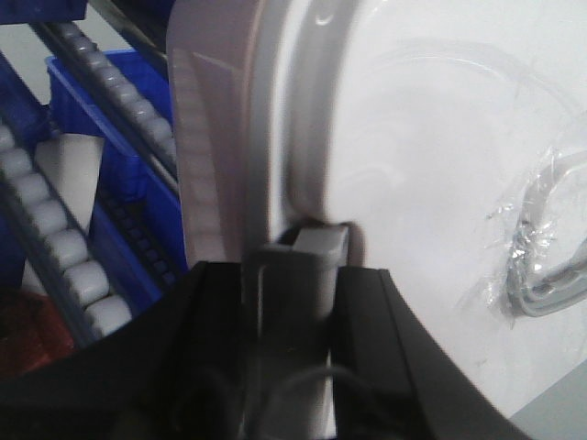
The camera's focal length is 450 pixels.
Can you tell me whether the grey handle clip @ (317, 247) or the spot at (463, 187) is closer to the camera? The grey handle clip @ (317, 247).
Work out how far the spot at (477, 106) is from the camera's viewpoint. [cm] 14.2 centimetres.
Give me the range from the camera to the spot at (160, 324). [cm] 8.3 centimetres.
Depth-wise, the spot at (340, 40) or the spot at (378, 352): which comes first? The spot at (378, 352).
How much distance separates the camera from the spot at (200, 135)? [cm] 12.5 centimetres.
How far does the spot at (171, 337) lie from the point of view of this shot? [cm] 7.7 centimetres.
